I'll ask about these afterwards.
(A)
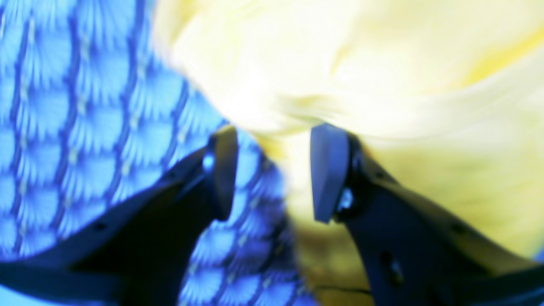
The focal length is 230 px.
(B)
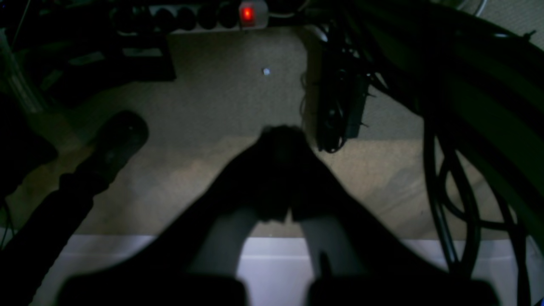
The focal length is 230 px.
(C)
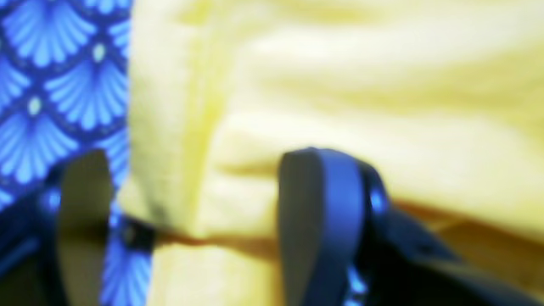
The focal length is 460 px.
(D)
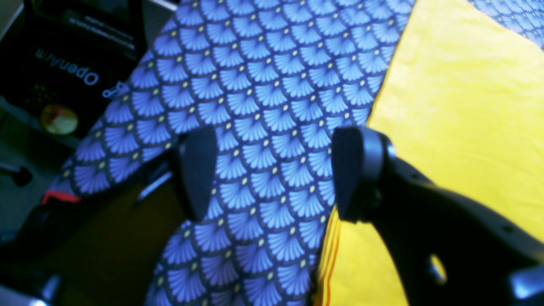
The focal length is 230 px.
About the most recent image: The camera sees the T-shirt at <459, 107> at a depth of 22.7 cm.
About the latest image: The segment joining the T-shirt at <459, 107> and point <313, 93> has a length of 14.5 cm.
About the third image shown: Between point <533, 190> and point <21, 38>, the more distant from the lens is point <21, 38>.
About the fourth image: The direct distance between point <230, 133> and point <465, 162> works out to 22.3 cm.
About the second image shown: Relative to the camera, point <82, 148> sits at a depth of 77.4 cm.
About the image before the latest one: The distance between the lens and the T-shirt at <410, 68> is 12.7 cm.
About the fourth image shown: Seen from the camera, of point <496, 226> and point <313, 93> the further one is point <313, 93>.
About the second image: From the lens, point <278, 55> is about 56.0 cm away.
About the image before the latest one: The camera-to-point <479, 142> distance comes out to 12.4 cm.
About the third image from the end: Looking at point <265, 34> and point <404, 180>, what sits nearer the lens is point <265, 34>.
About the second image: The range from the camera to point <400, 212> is 96.2 cm.
